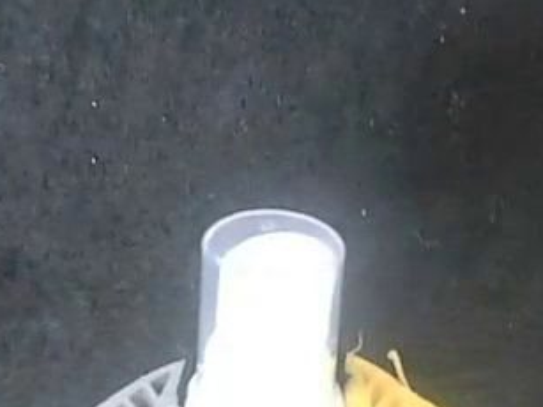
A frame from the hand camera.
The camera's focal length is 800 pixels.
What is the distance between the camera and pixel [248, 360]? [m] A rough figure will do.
About 0.11 m
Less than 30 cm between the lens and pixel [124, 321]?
Yes
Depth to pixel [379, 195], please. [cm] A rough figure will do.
About 18 cm
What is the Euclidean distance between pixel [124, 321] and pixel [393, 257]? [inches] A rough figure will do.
About 3 in
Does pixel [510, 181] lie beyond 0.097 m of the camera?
Yes
